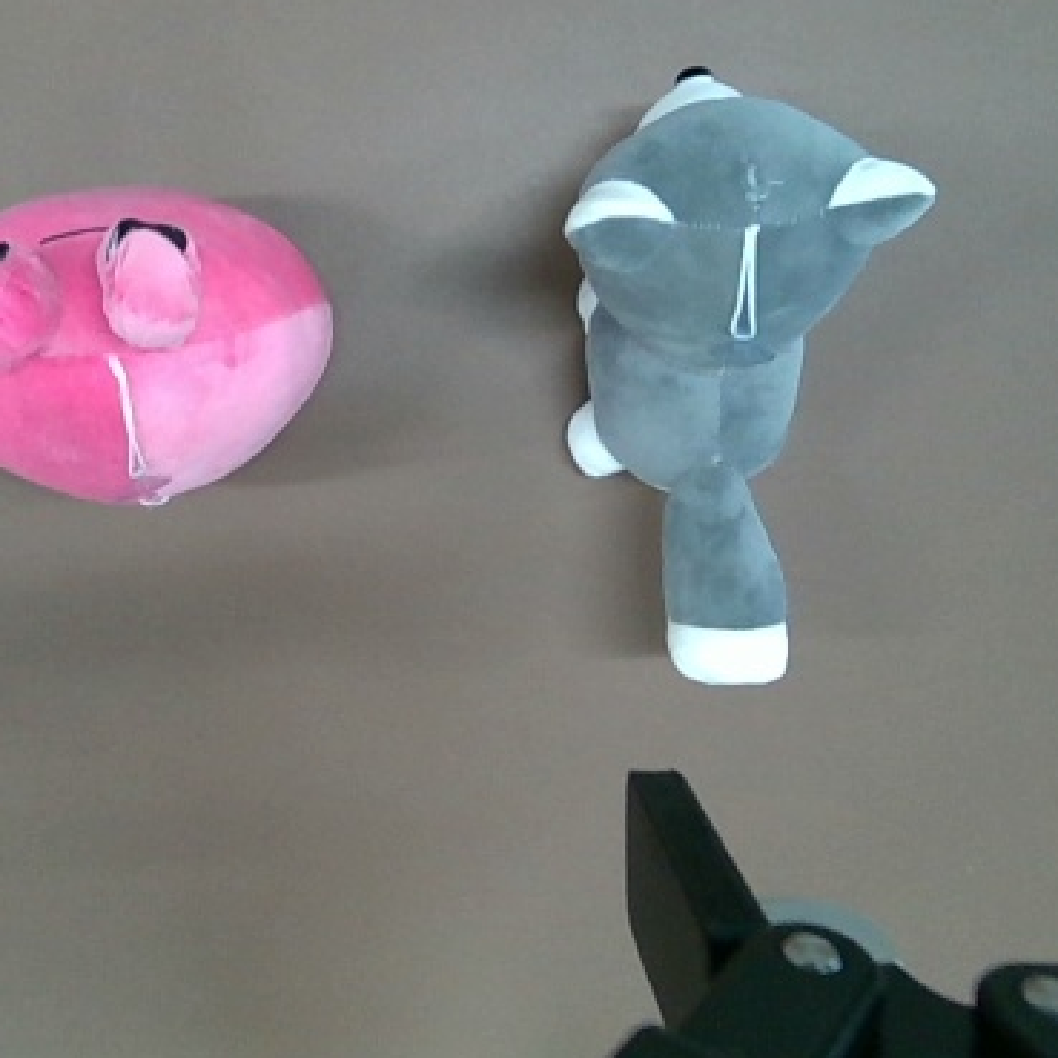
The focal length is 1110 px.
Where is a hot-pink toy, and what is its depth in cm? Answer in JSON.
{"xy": [121, 342], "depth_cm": 43.5}
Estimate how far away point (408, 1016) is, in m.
0.632
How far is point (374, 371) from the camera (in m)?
0.595
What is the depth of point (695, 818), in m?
0.132
